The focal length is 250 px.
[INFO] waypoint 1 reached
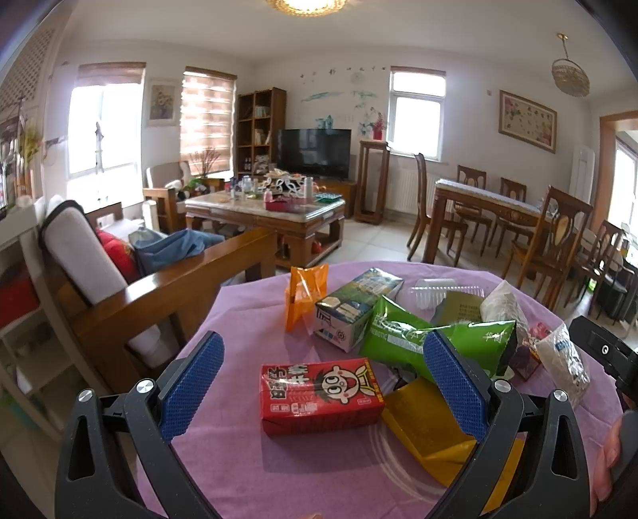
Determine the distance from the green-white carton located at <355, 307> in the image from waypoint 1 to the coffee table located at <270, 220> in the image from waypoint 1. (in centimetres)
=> 158.1
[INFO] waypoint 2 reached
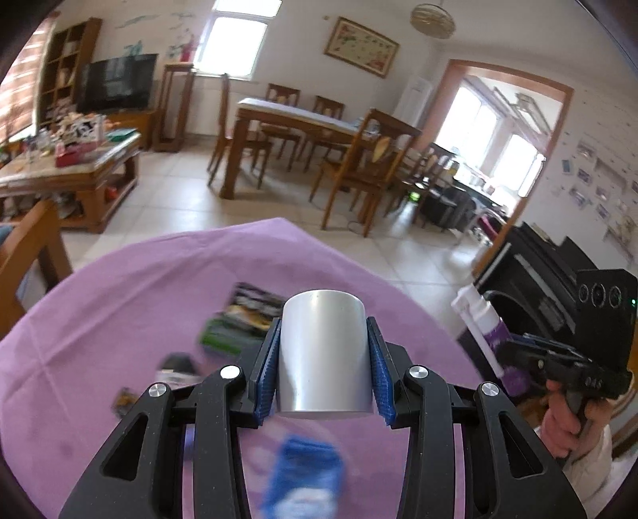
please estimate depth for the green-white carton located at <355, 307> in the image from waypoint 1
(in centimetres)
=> 24.2
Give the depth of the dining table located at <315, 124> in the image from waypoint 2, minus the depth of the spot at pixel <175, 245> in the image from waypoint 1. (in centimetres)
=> 85.0
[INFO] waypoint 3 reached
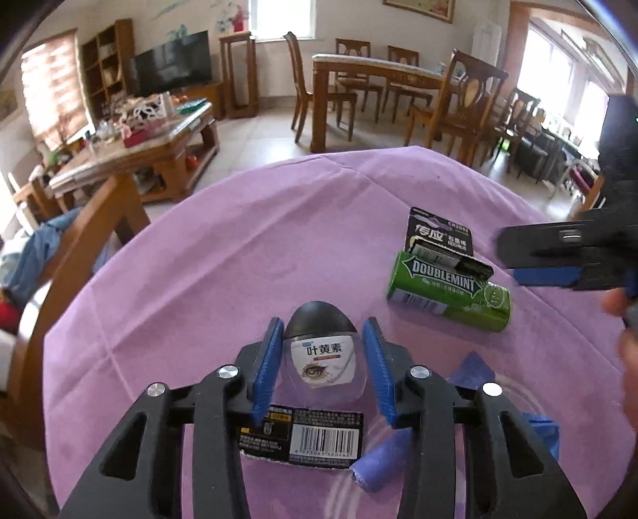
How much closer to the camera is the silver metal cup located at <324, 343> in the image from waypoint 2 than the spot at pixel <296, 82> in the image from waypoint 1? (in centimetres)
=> 313.3
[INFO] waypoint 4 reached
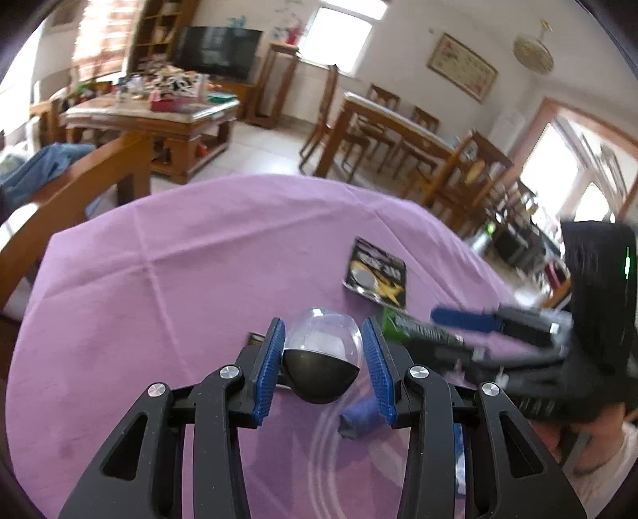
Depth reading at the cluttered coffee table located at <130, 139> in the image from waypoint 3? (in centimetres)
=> 102.1
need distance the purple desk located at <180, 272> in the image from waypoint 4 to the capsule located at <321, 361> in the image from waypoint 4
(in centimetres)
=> 11.2
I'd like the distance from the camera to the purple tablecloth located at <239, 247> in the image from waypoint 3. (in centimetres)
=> 17.3
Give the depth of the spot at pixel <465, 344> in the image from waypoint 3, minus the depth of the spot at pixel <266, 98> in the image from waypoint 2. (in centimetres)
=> -226.7
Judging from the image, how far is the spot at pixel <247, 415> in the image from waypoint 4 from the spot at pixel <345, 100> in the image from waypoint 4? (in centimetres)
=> 187.2
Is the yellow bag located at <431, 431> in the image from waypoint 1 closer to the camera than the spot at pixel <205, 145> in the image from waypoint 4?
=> yes
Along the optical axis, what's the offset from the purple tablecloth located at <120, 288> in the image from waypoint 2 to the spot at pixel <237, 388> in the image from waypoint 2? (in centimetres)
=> -13.4
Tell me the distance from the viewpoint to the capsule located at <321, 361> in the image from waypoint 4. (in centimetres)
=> 10.8
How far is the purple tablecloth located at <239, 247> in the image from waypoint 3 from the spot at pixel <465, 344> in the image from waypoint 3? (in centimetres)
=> 16.9
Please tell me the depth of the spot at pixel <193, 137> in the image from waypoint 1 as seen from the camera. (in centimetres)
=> 296.8
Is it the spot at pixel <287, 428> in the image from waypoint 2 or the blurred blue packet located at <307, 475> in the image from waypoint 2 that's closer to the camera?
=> blurred blue packet located at <307, 475> in the image from waypoint 2
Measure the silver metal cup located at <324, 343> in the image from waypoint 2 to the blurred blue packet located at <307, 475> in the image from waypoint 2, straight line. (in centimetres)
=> 14.2
